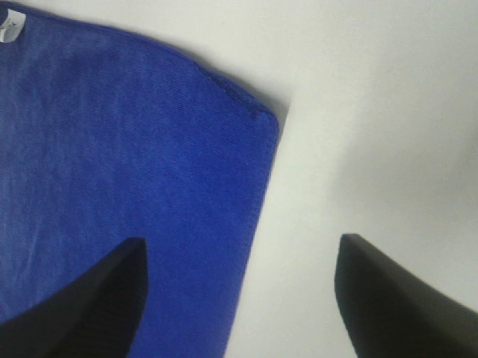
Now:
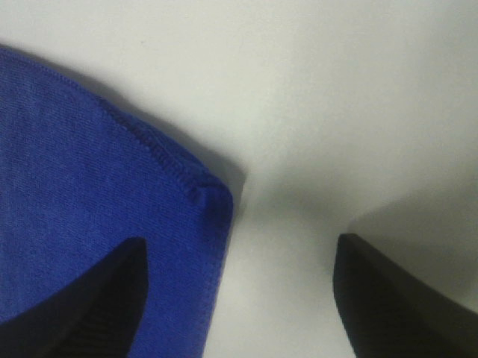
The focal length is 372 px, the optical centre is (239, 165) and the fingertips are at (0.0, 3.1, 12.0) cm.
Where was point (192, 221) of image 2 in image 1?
[250, 144]
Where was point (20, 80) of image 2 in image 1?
[136, 54]
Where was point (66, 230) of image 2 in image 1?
[161, 157]
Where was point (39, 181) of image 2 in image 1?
[144, 124]
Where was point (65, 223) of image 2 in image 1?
[160, 152]
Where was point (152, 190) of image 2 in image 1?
[223, 124]
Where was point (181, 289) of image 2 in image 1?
[240, 193]
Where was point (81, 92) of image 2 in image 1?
[180, 57]
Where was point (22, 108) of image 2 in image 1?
[136, 73]
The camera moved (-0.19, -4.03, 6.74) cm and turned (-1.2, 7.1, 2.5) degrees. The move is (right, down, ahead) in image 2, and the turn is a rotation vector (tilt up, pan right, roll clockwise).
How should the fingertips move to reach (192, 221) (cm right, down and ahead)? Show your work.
In image 1: (250, 144)
Lens distortion: small
With the camera's turn undone = (250, 144) rotated by (1.2, -7.1, -2.5) degrees = (203, 137)
Parallax in y = 137 − 221 = -84 px
Pixels from centre = 137 − 165 = -28 px
Depth = (focal length × move down − pixels from centre × move ahead) ÷ parallax = (372 × (-4.03) − (-28) × 6.74) ÷ (-84) = (-1499.16 − (-188.72)) ÷ (-84) = -1310.44 ÷ (-84) = 15.6 cm
Right of the camera = (x − centre x) × depth ÷ focal length = (192 − 239) × 15.6 ÷ 372 = -2.0 cm
Down from the camera = (y − centre y) × depth ÷ focal length = (221 − 165) × 15.6 ÷ 372 = 2.3 cm
From the fingertips = (right, down, depth) − fingertips = (-2.0, 2.3, 15.6) − (0.0, 3.1, 12.0) = (-2.0, -0.8, 3.6) cm
If I closed now, would that point be between the fingertips? no
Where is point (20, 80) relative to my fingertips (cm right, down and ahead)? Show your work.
In image 1: (136, 54)
Lens distortion: small
With the camera's turn undone = (136, 54) rotated by (1.2, -7.1, -2.5) degrees = (78, 46)
Parallax in x = 78 − 20 = 58 px
Pixels from centre = 78 − 239 = -161 px
Depth = (focal length × move right − pixels from centre × move ahead) ÷ parallax = (372 × (-0.19) − (-161) × 6.74) ÷ 58 = (-70.68 − (-1085.14)) ÷ 58 = 1014.46 ÷ 58 = 17.5 cm
Right of the camera ≈ -10.1 cm
Down from the camera ≈ -4.0 cm
From the fingertips = (right, down, depth) − fingertips = (-10.1, -4.0, 17.5) − (0.0, 3.1, 12.0) = (-10.1, -7.1, 5.5) cm
If I closed now, would that point be between the fingertips? no
